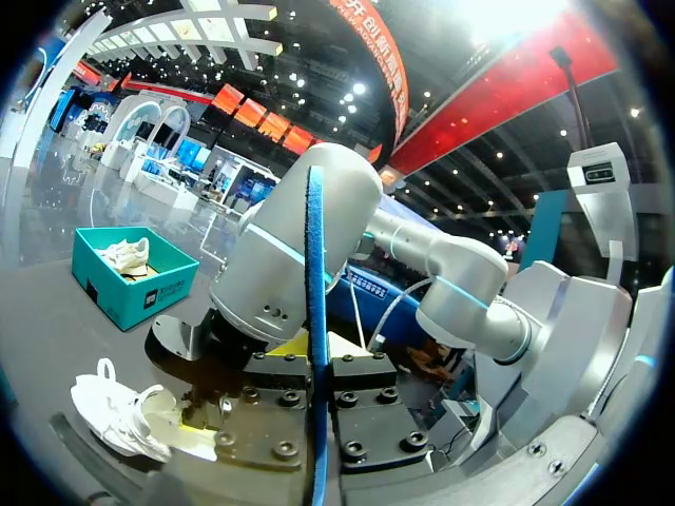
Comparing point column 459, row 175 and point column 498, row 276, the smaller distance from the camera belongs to point column 498, row 276.
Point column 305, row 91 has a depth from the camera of 5.3 meters.
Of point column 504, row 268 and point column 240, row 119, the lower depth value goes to point column 504, row 268.
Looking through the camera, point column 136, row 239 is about 0.6 meters away.
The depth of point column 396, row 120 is 4.3 meters.
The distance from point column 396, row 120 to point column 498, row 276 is 5.1 meters.
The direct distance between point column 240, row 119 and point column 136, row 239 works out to 7.3 meters.
